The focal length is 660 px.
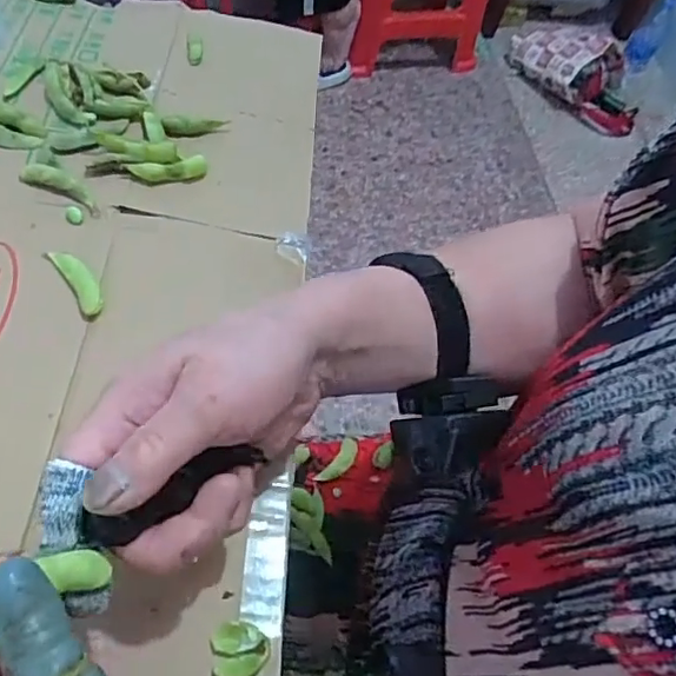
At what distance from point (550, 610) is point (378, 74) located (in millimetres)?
1541

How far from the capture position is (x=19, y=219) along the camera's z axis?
1.185ft

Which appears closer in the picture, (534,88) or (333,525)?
(333,525)

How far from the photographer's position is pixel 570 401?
0.970 ft

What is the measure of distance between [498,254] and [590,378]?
0.105m

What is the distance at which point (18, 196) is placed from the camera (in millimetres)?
372

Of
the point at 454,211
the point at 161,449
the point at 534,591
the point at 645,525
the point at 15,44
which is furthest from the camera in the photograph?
the point at 454,211

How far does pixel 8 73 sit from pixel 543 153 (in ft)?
4.545

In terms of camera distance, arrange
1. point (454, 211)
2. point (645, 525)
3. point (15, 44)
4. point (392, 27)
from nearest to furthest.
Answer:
point (645, 525)
point (15, 44)
point (454, 211)
point (392, 27)

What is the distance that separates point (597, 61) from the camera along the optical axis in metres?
1.622

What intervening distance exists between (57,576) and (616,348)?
8.95 inches

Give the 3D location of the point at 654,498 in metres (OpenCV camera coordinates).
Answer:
(0.105, 0.055, 0.255)

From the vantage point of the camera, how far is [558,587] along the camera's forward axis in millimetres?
290

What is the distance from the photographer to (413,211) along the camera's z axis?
1.444 meters

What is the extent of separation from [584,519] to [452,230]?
1214mm

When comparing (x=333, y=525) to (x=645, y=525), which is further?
(x=333, y=525)

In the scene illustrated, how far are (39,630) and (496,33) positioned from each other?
6.297 feet

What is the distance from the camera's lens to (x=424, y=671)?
1.267 feet

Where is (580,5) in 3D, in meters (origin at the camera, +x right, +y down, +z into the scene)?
(0.608, -0.874, 1.838)

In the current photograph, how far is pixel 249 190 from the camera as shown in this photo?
0.422m

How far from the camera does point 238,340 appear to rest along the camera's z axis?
24.4 cm

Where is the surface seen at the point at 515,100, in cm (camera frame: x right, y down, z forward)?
(41.6, -58.8, 171.1)

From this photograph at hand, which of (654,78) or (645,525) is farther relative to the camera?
(654,78)
